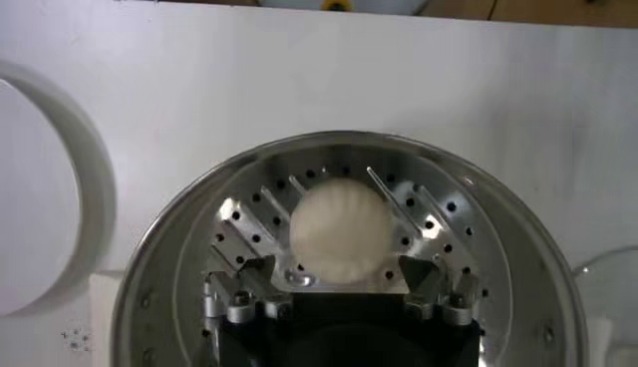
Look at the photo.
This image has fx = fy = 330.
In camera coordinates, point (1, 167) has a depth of 40.6 centimeters.
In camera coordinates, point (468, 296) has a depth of 15.3 centimeters.
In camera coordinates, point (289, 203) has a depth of 26.2 centimeters.
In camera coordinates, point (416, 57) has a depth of 38.2 centimeters.
